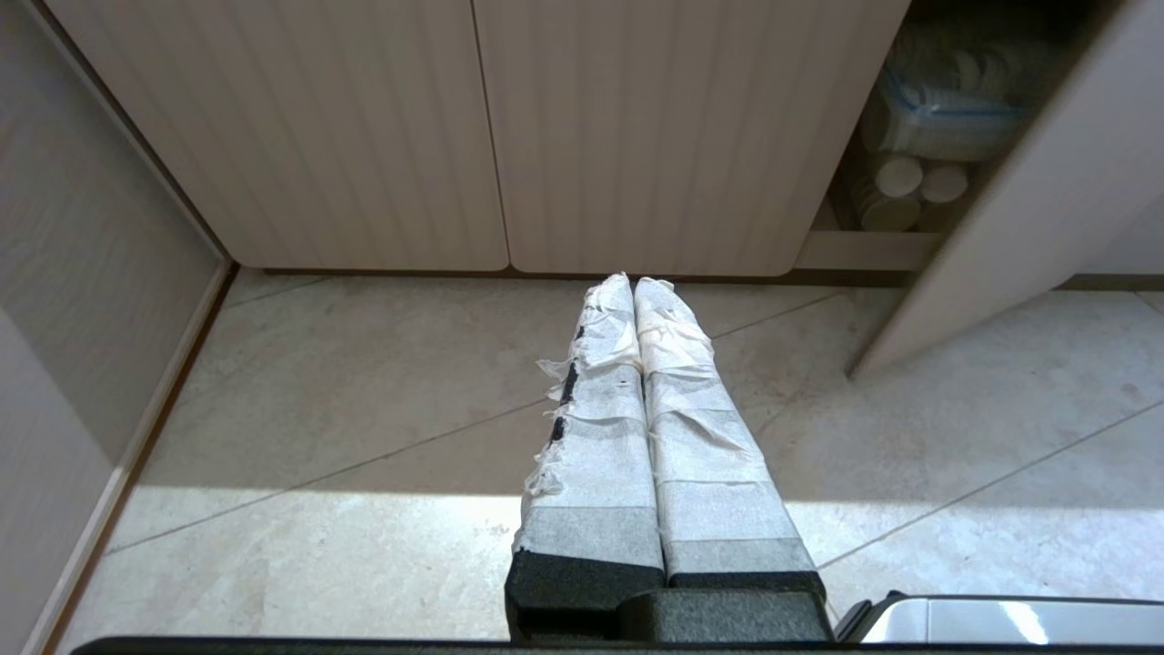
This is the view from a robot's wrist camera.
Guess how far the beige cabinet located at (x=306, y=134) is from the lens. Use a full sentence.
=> The depth of the beige cabinet located at (x=306, y=134) is 71.2 centimetres.
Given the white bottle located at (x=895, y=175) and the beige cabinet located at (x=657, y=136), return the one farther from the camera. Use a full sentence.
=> Comparing how far the white bottle located at (x=895, y=175) and the beige cabinet located at (x=657, y=136) are from the camera, the farther is the white bottle.
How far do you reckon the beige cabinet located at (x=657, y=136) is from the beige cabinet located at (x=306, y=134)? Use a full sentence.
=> From the beige cabinet located at (x=657, y=136) to the beige cabinet located at (x=306, y=134) it is 42.1 centimetres.
